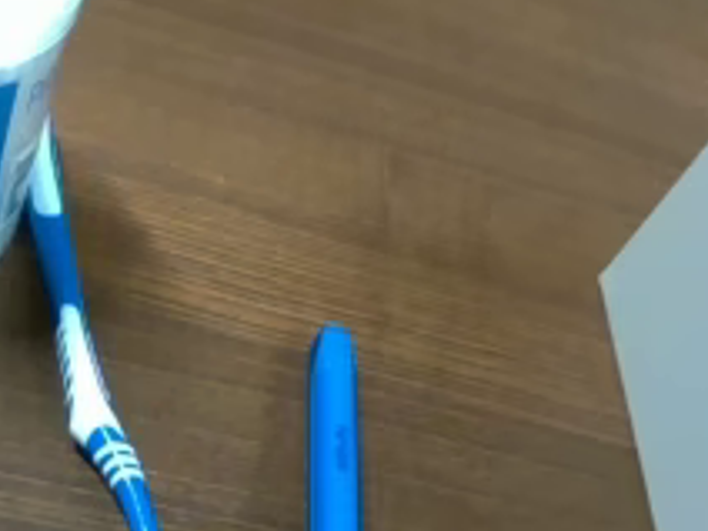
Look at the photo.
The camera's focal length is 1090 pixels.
(1) From the camera's viewpoint, is the spot at (215, 429) closer in than the spot at (586, 131)? (Y/N)
Solution: Y.
(2) Tell me the distance from the viewpoint to the spot at (115, 75). Roughly is fine.
Solution: The spot at (115, 75) has a depth from the camera of 353 mm.
(3) Compute the depth of the spot at (375, 362) in camera coordinates. Roughly is fine.
Solution: From the lens, the spot at (375, 362) is about 311 mm away.
(4) which one closer to camera, the spot at (325, 101) or the spot at (95, 342)?
Solution: For the spot at (325, 101) versus the spot at (95, 342), closer to the camera is the spot at (95, 342).
(5) What's the range from the camera to the spot at (91, 479)? Roughly is fine.
Solution: The camera sees the spot at (91, 479) at a depth of 251 mm.
(6) Can you estimate how far the spot at (95, 342) is from the spot at (215, 429)? Roughly is fine.
Solution: From the spot at (215, 429) to the spot at (95, 342) it is 39 mm.
